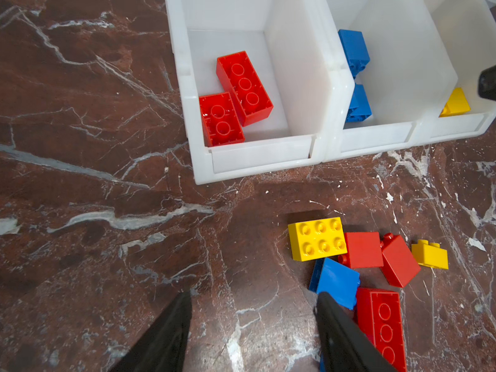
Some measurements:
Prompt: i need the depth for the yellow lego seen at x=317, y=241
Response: approx. 7.6 inches

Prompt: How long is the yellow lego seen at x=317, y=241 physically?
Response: approx. 2.0 inches

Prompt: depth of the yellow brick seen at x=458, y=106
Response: approx. 10.4 inches

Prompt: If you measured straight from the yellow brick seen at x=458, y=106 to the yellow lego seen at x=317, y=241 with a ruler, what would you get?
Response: approx. 10.0 inches

